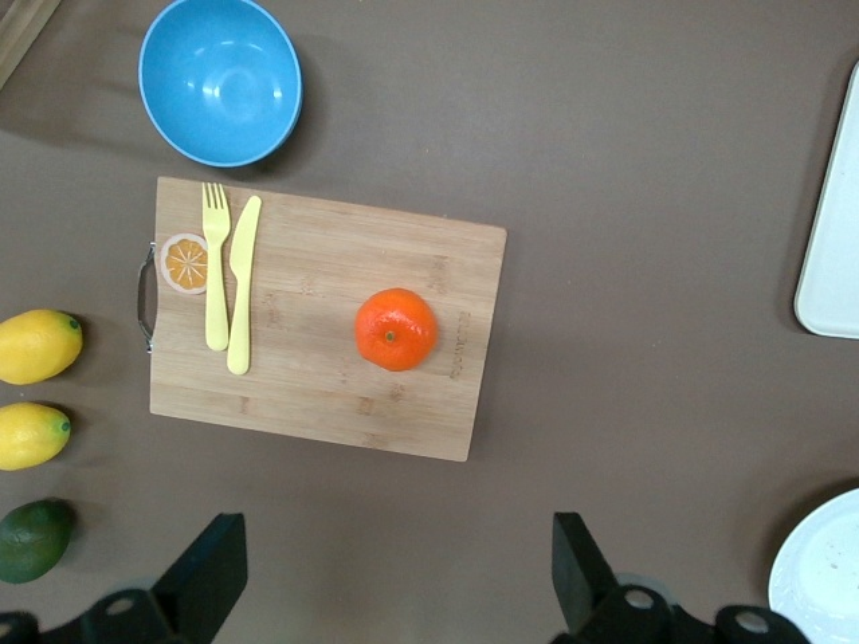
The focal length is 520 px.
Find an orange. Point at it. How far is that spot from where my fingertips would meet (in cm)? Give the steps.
Where the fingertips would meet: pixel (401, 524), depth ~ 16.4 cm
Orange: pixel (396, 329), depth ~ 44.2 cm
Forward = object depth - fingertip depth = 44.2 - 16.4 = 27.8 cm
Right of the fingertips ~ -2.1 cm
Down from the fingertips ~ -6.1 cm
Distance = sqrt(forward**2 + right**2 + down**2) = sqrt(27.8**2 + (-2.1)**2 + (-6.1)**2) = 28.5 cm
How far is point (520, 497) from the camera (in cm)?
54.3
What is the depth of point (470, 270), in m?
0.486
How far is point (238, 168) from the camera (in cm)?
48.5
